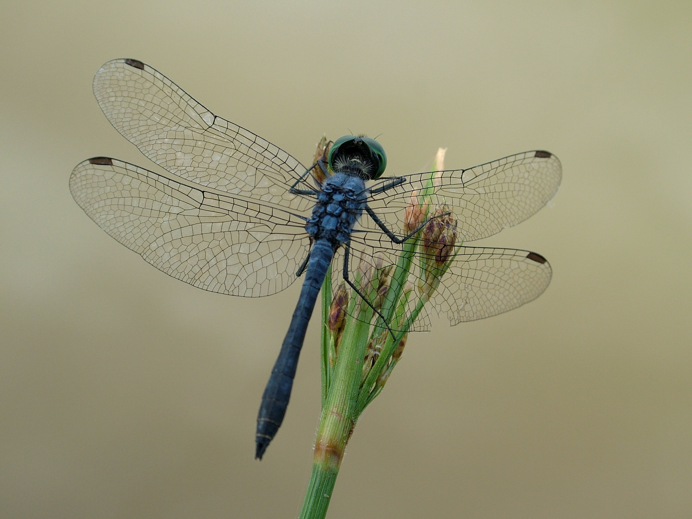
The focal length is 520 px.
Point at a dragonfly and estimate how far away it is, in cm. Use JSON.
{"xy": [294, 214], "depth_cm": 6.1}
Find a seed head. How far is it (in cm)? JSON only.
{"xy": [436, 248], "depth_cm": 5.2}
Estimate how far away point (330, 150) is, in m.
0.065
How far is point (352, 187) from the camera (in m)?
0.061
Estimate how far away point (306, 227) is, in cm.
6.0
